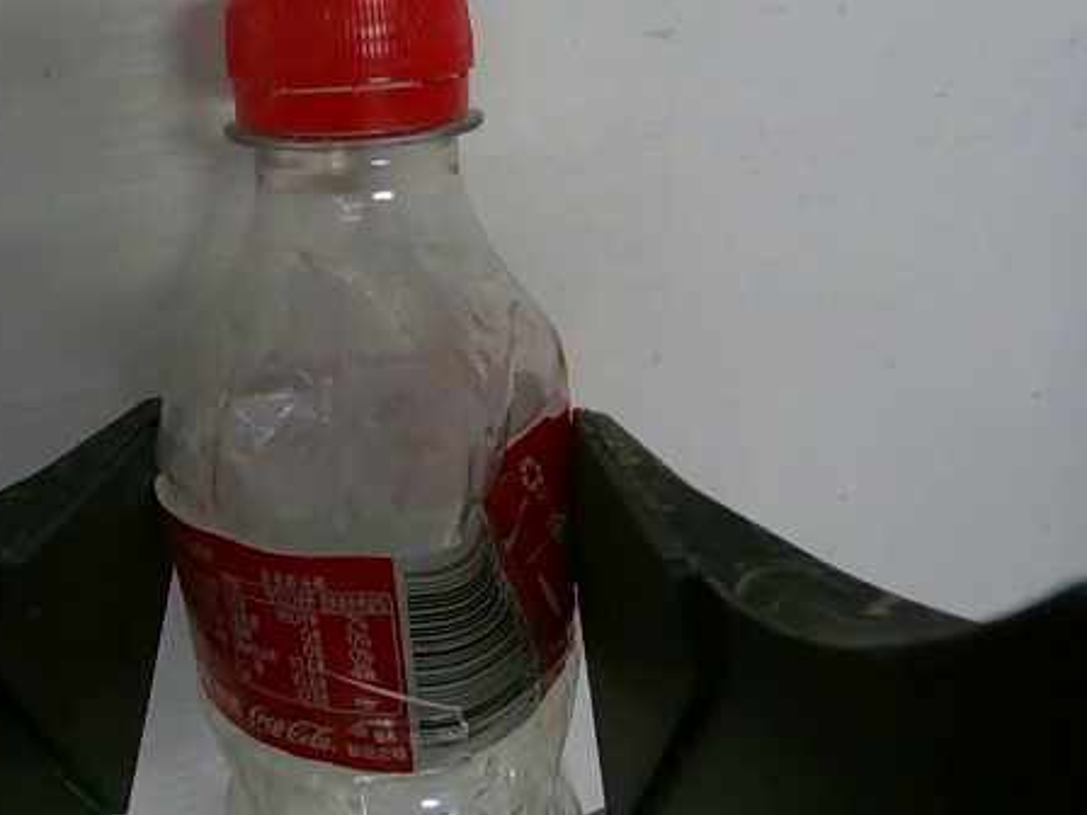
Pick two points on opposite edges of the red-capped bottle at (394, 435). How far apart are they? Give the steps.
True span ≈ 5.2 cm
Edge pixels: (159, 448), (568, 427)
Span in the image = √((568 − 159)² + (448 − 427)²) = 410 px
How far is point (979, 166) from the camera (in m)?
0.201
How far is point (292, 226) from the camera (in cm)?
11.5
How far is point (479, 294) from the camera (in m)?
0.116
